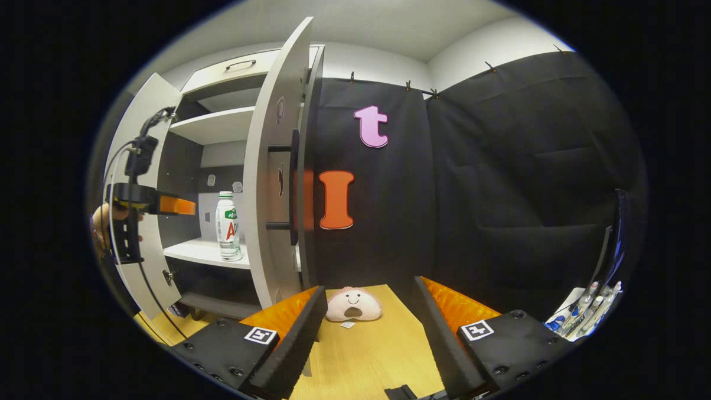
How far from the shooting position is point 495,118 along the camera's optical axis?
714 mm

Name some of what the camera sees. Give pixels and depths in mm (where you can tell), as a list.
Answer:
- little plush toy [354,303]: 576 mm
- wooden floor [364,358]

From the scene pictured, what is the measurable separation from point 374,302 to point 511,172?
90.4 cm

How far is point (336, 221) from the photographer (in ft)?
3.044

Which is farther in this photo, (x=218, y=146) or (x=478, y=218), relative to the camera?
(x=478, y=218)

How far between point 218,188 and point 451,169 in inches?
48.12

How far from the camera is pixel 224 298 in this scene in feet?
1.428

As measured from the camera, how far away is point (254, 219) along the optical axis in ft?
0.563

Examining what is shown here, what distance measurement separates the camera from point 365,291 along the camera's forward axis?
63.1 centimetres

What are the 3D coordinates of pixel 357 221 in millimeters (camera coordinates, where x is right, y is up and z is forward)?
(10, -123, 952)

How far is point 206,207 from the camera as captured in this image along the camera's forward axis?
2.046 ft

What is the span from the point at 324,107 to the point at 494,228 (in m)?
1.161

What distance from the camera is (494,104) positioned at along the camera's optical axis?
0.703 m

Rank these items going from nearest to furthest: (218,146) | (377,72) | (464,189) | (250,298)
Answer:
1. (250,298)
2. (218,146)
3. (464,189)
4. (377,72)

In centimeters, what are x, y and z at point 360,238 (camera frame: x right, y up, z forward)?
(2.5, -22.8, 95.2)

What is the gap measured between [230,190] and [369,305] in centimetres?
73.9

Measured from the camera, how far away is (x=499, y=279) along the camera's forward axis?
65.2 centimetres

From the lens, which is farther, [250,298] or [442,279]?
[442,279]
